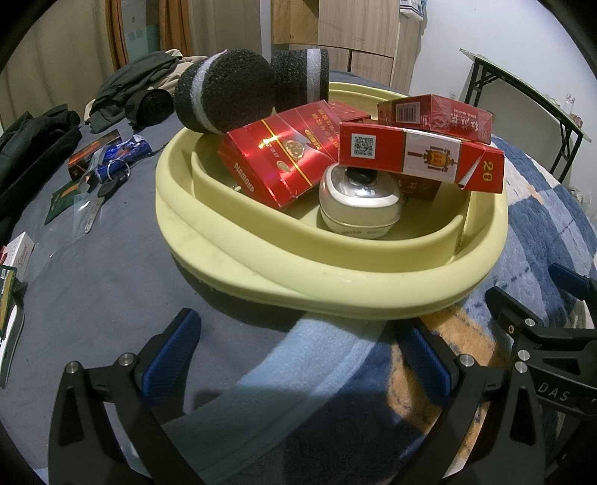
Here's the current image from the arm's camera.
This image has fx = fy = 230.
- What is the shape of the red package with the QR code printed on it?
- It is a long rectangular box.
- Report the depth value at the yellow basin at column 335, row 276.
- Roughly 68 mm.
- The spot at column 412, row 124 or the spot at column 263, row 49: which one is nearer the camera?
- The spot at column 412, row 124.
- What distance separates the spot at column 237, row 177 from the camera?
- Roughly 132 mm.
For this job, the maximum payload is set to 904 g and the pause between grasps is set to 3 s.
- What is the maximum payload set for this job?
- 904 g.
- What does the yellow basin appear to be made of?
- Smooth molded plastic.
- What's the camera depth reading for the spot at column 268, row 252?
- Roughly 75 mm.
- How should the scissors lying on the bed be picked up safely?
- By the handles, with the blades closed.
